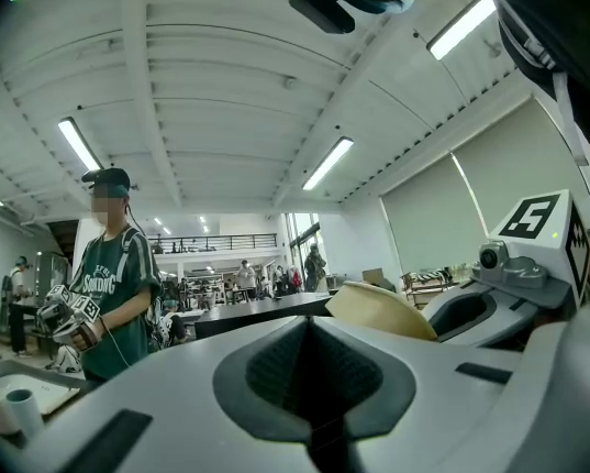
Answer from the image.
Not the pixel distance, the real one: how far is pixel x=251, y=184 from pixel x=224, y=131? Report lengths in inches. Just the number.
56.6
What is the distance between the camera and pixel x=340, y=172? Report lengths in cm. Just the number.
353.3
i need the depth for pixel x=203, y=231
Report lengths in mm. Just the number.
4950
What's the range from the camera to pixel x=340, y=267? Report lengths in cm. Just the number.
532.8
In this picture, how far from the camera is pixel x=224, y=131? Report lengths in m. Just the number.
2.058
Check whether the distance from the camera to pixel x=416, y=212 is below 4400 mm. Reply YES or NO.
YES
